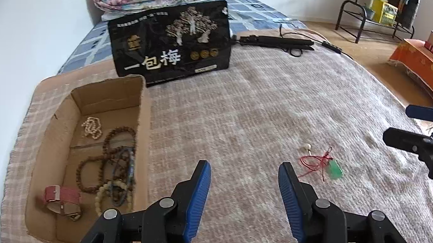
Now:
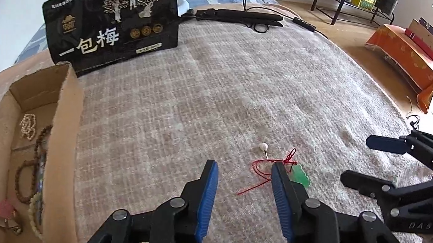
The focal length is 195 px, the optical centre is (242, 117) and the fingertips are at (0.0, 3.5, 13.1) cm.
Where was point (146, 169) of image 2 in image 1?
[217, 162]
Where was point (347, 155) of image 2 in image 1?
[371, 154]
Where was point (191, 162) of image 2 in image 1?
[254, 157]
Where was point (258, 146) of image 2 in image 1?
[303, 146]
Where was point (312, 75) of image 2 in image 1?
[341, 92]
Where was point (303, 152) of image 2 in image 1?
[337, 151]
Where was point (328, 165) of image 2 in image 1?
[355, 161]
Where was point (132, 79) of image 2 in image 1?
[195, 94]
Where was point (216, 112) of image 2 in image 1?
[269, 121]
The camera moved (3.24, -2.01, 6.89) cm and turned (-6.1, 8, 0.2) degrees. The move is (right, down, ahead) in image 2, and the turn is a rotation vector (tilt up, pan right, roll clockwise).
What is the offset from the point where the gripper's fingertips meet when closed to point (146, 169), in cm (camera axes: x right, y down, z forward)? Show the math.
Same point in image 1: (217, 162)
Lens distortion: too large to triangulate
Estimated depth ≈ 17.9 cm
Right of the camera ≈ -10.1 cm
Down from the camera ≈ 5.4 cm
Offset = (right, down, depth) - fingertips = (-10.1, 5.4, 17.9) - (0.0, 3.5, 13.1) = (-10.1, 1.9, 4.8) cm
Would the fingertips close on that exact spot? no
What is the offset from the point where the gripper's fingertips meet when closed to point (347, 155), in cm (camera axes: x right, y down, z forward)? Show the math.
Same point in image 1: (371, 154)
Lens distortion: too large to triangulate
Estimated depth ≈ 23.4 cm
Right of the camera ≈ 14.3 cm
Down from the camera ≈ 5.2 cm
Offset = (right, down, depth) - fingertips = (14.3, 5.2, 23.4) - (0.0, 3.5, 13.1) = (14.3, 1.7, 10.3) cm
Would the fingertips close on that exact spot? no
